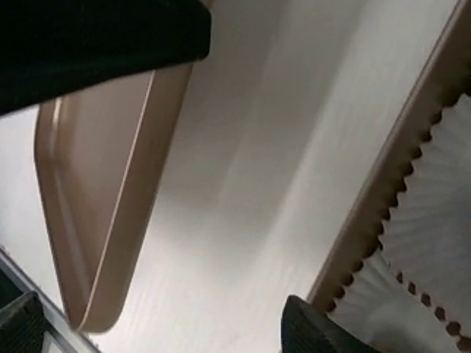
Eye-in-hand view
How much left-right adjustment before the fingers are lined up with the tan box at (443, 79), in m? right 0.073 m
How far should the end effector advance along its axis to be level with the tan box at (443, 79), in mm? 46 mm
